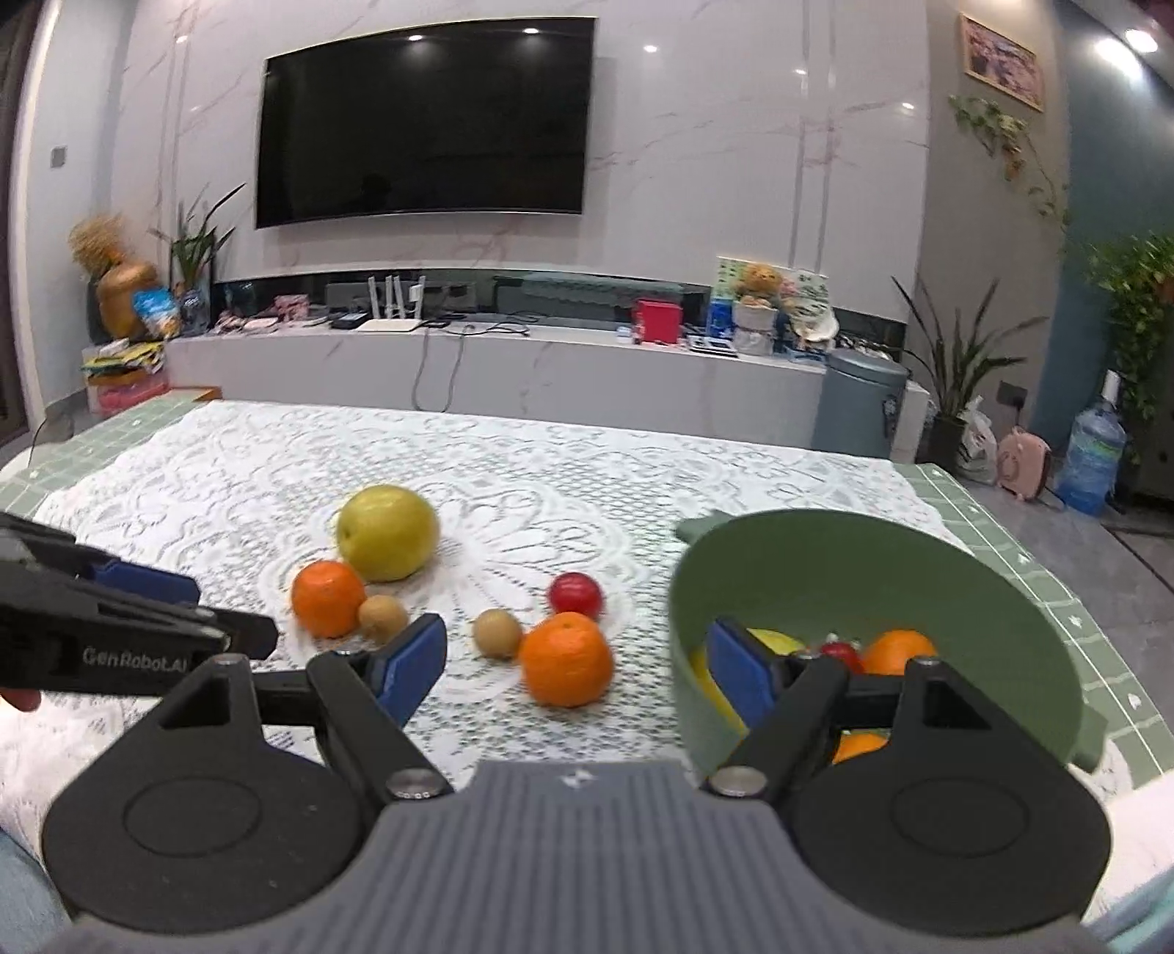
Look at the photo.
Keeping the red fruit at (572, 591) where it is, which way must the green bowl at (805, 574) be moved to reach it, right or left?
Answer:
left
Is the small orange fruit at (564, 657) too wide to go between the gripper's fingers at their full opening of 6 centimetres?
Answer:
No.
Given the small orange fruit at (564, 657), is the green bowl at (805, 574) left or right of it in the image?
Answer:
right
Getting the red fruit at (572, 591) to the yellow fruit at (389, 531) means moving it which way on screen, right or left?
Answer:
left
